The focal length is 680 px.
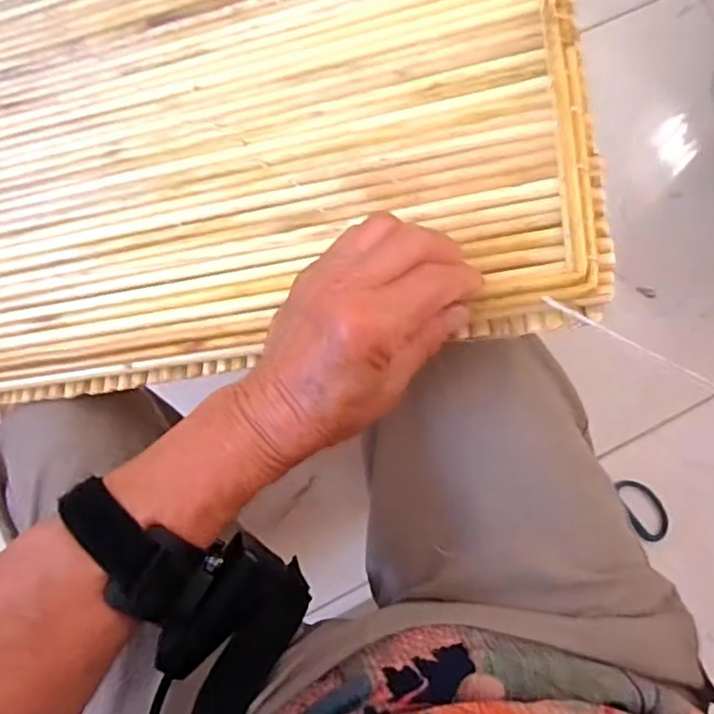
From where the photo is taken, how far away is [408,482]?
0.395 m

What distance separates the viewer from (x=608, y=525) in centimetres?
39.0

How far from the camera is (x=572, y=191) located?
1.075ft

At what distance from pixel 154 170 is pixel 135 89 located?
64 mm

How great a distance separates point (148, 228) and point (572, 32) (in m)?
0.265

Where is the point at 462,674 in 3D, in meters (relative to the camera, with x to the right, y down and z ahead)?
(0.053, 0.159, 0.334)

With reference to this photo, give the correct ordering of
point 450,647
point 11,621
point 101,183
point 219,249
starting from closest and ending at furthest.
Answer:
point 11,621, point 450,647, point 219,249, point 101,183

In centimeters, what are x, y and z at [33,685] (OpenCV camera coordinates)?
(-12.4, 12.8, 27.0)

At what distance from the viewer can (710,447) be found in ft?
2.533

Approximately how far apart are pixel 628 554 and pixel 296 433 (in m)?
0.225

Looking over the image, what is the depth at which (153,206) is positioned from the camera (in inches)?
16.72

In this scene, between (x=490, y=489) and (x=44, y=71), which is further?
(x=44, y=71)

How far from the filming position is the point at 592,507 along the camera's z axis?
1.262 feet

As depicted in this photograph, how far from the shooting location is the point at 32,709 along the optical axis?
27.2 cm

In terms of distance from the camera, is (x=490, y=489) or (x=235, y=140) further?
(x=235, y=140)

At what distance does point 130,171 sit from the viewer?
1.439ft

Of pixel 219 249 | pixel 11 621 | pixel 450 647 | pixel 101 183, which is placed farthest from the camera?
pixel 101 183

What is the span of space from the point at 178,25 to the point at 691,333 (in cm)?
64.9

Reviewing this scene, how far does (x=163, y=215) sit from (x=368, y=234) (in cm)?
16.5

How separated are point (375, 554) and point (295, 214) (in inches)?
8.96

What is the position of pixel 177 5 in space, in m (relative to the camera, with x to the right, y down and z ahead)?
(-0.117, -0.233, 0.462)

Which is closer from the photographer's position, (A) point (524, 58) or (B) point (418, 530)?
(A) point (524, 58)

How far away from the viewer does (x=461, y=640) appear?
0.357 metres
